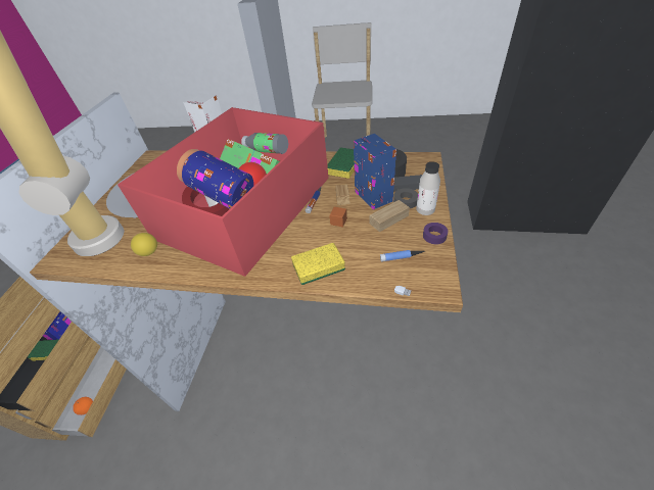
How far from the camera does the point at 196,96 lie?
1002 mm

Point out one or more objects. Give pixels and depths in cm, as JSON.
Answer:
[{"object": "cube", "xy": [338, 216], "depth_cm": 82.3}, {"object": "marker", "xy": [399, 255], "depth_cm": 74.6}, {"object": "block", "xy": [388, 215], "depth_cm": 81.4}]

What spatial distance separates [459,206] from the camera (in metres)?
2.26

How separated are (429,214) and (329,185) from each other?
291 millimetres

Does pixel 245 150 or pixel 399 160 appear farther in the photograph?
pixel 399 160

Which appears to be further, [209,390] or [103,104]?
[209,390]

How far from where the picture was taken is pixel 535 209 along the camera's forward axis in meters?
1.93

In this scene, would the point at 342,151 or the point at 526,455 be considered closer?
the point at 342,151

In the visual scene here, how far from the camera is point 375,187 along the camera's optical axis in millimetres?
831

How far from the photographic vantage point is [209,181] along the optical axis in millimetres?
701

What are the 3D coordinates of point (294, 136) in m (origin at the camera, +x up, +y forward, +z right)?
(0.299, 0.941, -0.088)

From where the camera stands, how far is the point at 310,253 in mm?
752

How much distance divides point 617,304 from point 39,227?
2.30 meters

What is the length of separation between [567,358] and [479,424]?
521 mm

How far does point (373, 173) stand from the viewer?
801 mm

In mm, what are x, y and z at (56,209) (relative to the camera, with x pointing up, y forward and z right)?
(77, 749, -591)

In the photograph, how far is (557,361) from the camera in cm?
149.9

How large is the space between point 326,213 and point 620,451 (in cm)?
141.2
